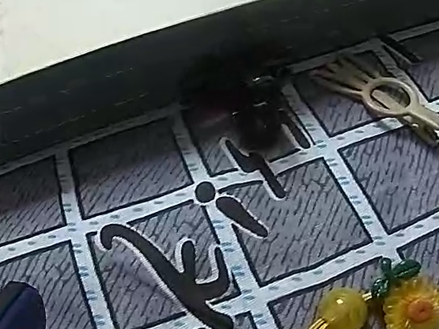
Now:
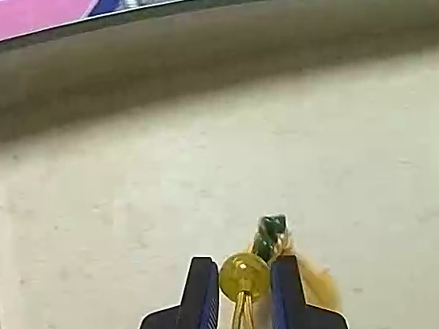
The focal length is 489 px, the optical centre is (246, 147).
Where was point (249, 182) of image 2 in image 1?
out of view
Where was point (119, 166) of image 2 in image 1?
out of view
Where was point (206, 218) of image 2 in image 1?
out of view
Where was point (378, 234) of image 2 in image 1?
out of view
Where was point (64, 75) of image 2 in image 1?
out of view
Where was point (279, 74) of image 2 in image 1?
out of view
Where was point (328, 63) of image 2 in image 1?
out of view
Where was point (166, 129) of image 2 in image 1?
out of view
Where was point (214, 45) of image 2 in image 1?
out of view
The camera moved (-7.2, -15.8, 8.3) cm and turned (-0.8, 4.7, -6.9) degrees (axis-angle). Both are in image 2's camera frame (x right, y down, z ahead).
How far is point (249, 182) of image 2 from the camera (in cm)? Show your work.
Same point in image 1: out of view, so can't triangulate
Estimated depth: about 17.1 cm
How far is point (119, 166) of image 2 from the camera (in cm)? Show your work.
Same point in image 1: out of view, so can't triangulate
Estimated depth: about 17.0 cm
